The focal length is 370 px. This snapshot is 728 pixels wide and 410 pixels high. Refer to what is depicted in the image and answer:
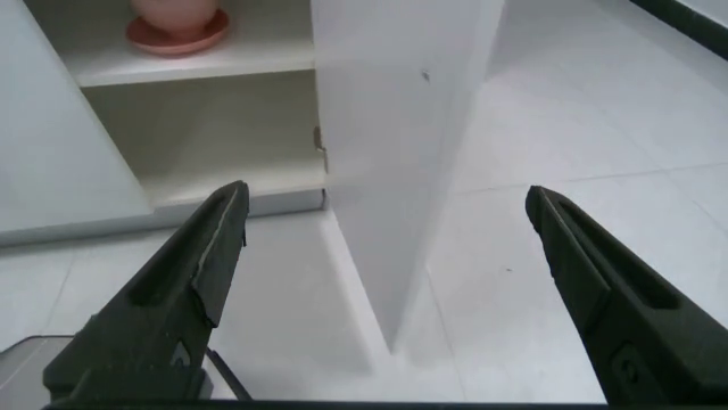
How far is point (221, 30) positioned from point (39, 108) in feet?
0.957

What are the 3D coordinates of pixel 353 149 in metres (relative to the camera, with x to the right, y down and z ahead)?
(-0.016, -0.077, 0.513)

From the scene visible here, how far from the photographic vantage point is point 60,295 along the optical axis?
744mm

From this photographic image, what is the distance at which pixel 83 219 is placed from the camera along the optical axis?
0.728m

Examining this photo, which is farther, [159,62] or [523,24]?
[523,24]

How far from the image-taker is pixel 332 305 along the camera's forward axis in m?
0.728

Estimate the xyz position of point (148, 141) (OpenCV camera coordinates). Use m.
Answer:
(-0.499, -0.148, 0.846)

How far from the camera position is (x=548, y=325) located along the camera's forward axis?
0.706 m

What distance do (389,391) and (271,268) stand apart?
338 mm

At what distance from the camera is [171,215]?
2.701 feet

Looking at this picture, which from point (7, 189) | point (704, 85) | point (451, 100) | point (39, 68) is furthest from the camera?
point (704, 85)

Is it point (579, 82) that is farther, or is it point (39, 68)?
point (579, 82)

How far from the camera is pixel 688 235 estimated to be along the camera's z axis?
0.841 metres

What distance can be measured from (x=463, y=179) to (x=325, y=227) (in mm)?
370

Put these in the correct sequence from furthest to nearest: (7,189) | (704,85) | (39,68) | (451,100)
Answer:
(704,85) > (7,189) > (39,68) > (451,100)

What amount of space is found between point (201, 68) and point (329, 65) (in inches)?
7.89

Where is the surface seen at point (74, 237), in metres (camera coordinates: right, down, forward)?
(-0.664, 0.072, 0.834)

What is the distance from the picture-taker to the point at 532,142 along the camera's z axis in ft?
3.394

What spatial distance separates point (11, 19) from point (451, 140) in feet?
1.833

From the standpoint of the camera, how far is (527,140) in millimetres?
1038

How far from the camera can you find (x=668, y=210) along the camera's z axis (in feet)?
2.909

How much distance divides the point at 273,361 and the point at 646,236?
851mm

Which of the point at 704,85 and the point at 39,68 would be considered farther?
the point at 704,85
